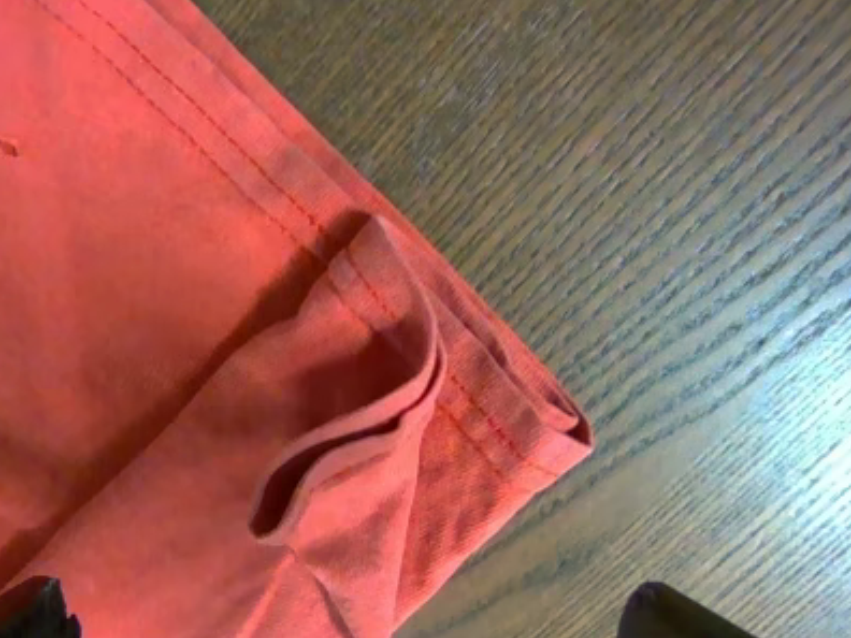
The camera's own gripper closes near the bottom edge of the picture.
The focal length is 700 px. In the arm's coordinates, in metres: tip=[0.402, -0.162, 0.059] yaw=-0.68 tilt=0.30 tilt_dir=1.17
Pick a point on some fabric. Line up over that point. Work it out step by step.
Fabric: pixel (80, 349)
Going straight down, the gripper lands at: (366, 492)
Offset right in the picture ≈ -0.067 m
Offset up in the picture ≈ 0.028 m
Picture right, in the arm's axes = (cos(yaw), sin(yaw)) = (cos(-0.68), sin(-0.68)) = (0.778, -0.629)
Picture up, in the arm's axes = (-sin(yaw), cos(yaw)) = (0.629, 0.778)
Move = offset right · picture right + offset up · picture up = -0.067 · (0.778, -0.629) + 0.028 · (0.629, 0.778) = (-0.035, 0.064) m
Target = tip + move = (0.402, -0.162) + (-0.035, 0.064) = (0.367, -0.098) m
Distance to move = √((-0.035)² + 0.064²) = 0.073 m
Lined up before the move (within 0.02 m)? 0.073 ≥ 0.02, so no
